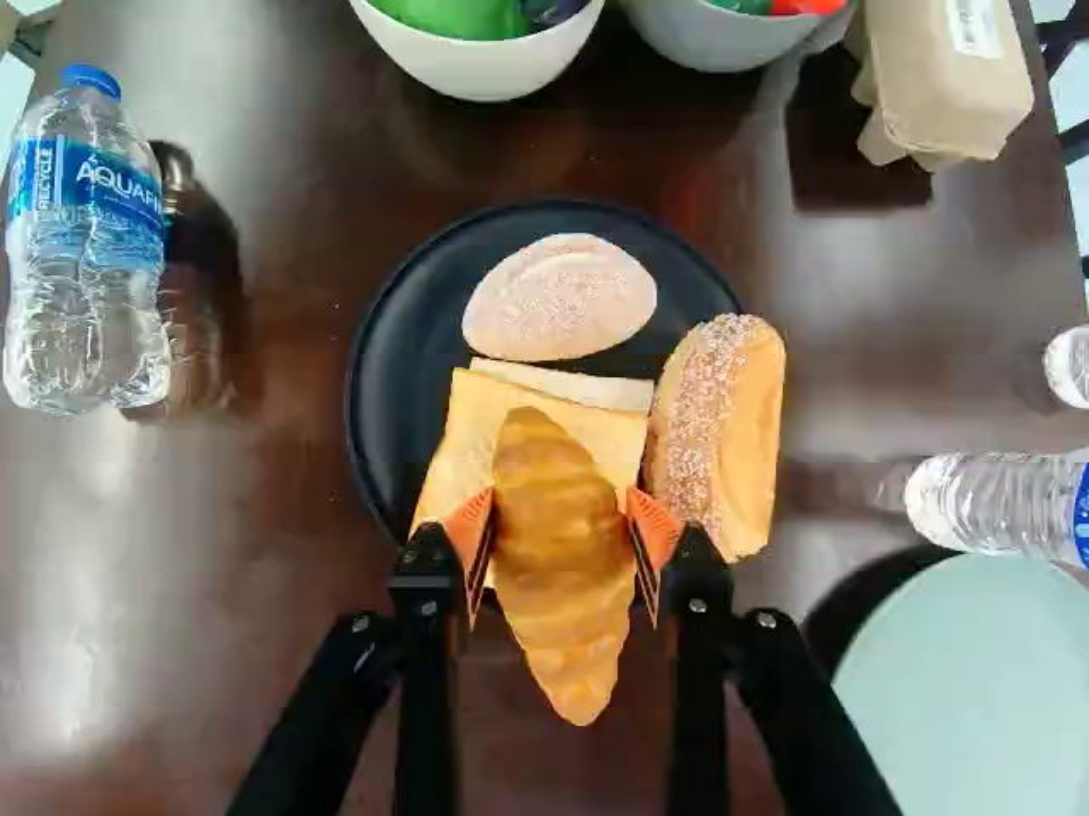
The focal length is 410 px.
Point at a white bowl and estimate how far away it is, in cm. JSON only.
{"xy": [698, 34], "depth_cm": 24.7}
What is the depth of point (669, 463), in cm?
21.1
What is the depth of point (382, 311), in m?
0.239
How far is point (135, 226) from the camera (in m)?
0.207
